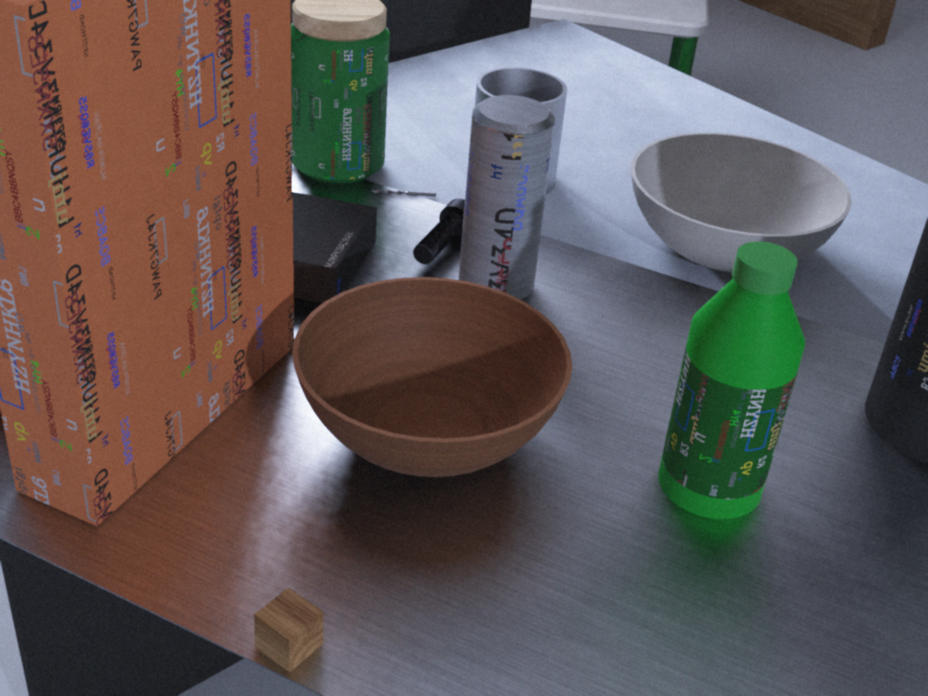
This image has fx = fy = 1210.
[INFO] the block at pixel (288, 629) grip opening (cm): 3.3
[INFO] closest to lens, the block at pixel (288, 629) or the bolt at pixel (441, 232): block
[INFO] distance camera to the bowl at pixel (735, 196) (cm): 95.3
